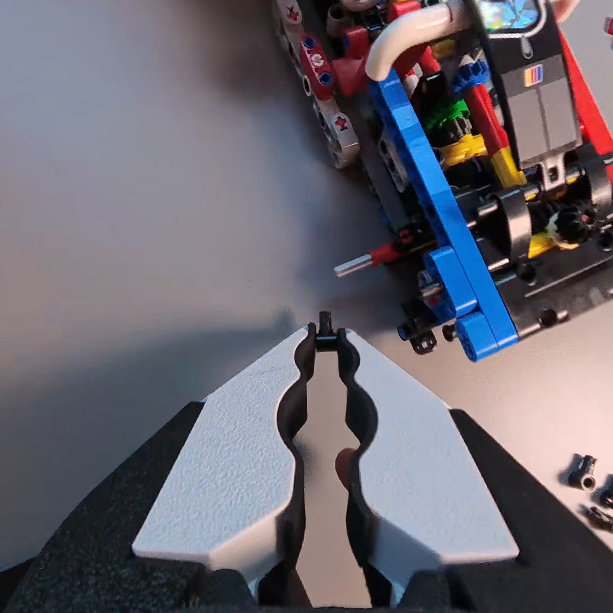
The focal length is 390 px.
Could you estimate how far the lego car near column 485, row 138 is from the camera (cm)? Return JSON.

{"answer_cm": 14.0}

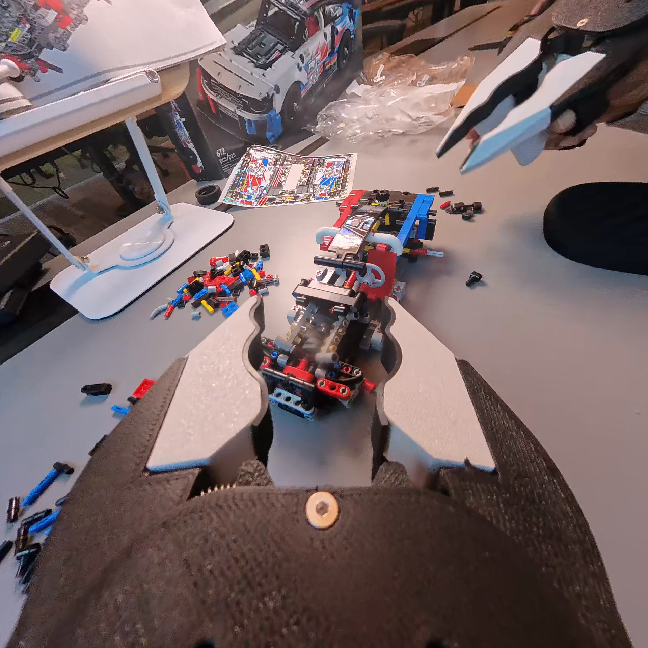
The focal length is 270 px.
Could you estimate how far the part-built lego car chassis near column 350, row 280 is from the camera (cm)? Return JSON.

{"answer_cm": 20.8}

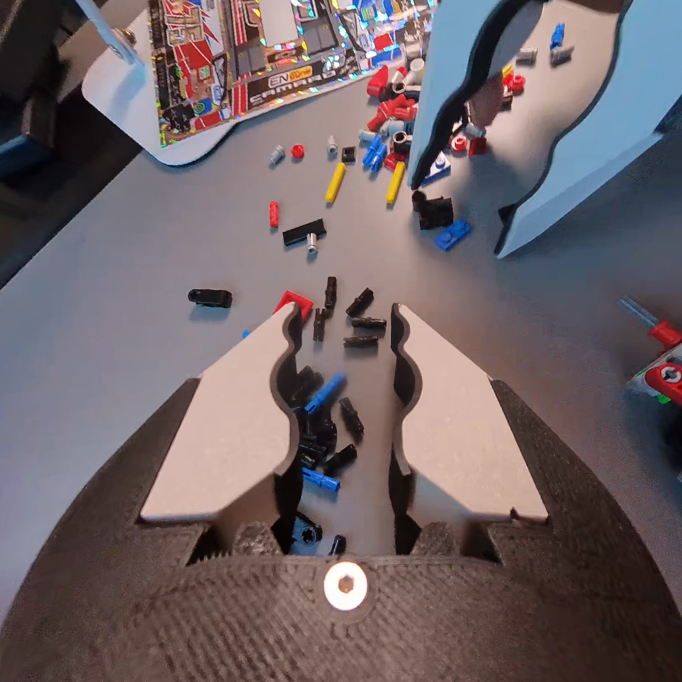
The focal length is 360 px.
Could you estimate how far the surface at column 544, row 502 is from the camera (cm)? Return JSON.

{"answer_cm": 6.5}

